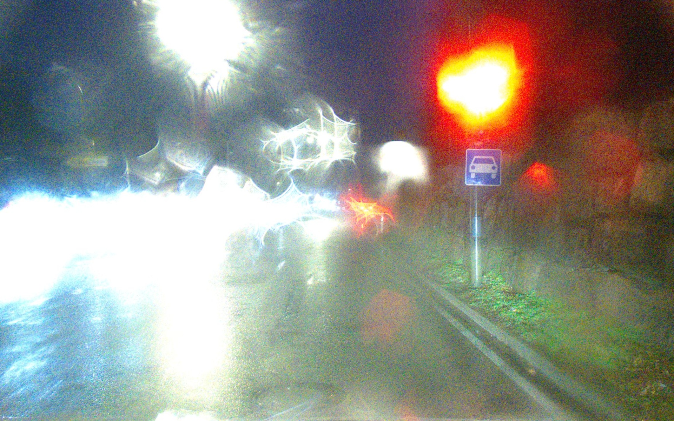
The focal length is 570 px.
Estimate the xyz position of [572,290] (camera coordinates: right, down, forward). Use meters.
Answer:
(2.84, 0.99, 7.02)

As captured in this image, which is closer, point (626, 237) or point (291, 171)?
point (626, 237)

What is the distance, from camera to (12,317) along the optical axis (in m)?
7.65

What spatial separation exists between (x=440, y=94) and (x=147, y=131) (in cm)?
1249

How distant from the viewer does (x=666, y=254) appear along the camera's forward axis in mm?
5221

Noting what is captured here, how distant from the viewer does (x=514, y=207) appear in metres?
9.66

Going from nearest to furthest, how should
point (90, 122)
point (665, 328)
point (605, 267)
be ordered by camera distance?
1. point (665, 328)
2. point (605, 267)
3. point (90, 122)

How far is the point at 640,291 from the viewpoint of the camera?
5.61 metres

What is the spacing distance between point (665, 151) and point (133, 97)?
17.1 meters

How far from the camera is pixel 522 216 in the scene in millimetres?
9655

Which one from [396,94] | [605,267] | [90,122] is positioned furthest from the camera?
[396,94]

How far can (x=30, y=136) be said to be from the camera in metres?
17.9

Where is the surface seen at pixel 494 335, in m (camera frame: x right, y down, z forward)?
(1.95, 1.57, 7.28)

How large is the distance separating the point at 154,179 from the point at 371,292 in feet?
37.9

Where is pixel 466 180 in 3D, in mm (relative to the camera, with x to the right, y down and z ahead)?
(2141, -446, 9815)

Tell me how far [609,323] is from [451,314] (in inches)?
96.0

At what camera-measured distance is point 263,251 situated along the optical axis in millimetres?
19195

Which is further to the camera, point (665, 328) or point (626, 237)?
point (626, 237)

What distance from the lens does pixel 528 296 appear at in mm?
8153

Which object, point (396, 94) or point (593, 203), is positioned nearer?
point (593, 203)

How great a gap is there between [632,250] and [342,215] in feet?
213

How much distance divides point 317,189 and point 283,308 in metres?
62.3

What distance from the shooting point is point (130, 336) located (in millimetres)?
6664
